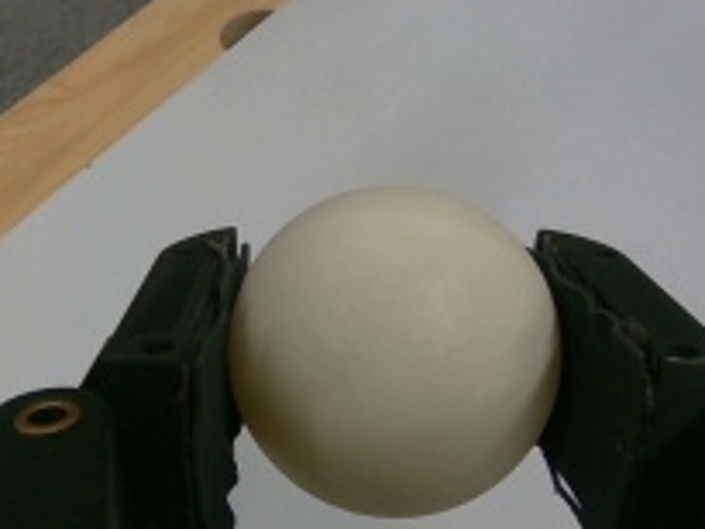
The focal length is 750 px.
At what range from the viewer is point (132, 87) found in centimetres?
46.0

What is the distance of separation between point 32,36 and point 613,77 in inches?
53.81

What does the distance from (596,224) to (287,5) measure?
0.778 feet

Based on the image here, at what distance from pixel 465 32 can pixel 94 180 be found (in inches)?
9.03

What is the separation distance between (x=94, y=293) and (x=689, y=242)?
28.0 centimetres

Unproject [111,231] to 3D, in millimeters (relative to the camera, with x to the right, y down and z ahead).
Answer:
(-121, -16, 369)

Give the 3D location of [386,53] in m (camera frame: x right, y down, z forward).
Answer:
(0.019, -0.123, 0.436)

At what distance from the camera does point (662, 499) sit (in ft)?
0.253

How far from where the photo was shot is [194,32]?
487 millimetres

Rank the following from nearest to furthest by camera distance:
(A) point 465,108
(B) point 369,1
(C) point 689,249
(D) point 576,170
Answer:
(C) point 689,249, (D) point 576,170, (A) point 465,108, (B) point 369,1

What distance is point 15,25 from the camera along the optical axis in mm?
1496

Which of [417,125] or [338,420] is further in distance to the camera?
[417,125]

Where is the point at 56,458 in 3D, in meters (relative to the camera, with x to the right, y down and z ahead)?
(-0.026, 0.017, 0.065)

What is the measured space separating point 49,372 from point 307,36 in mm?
247

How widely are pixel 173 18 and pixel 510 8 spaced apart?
0.219m

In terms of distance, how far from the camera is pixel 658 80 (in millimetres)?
415

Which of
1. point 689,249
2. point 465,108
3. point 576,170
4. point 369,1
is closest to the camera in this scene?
point 689,249

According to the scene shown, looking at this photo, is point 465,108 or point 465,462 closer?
point 465,462

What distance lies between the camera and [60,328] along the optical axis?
33.8 centimetres

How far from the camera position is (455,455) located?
8.3 centimetres

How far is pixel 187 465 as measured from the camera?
75 mm

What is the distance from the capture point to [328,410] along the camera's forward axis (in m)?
0.083

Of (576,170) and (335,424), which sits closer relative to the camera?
(335,424)
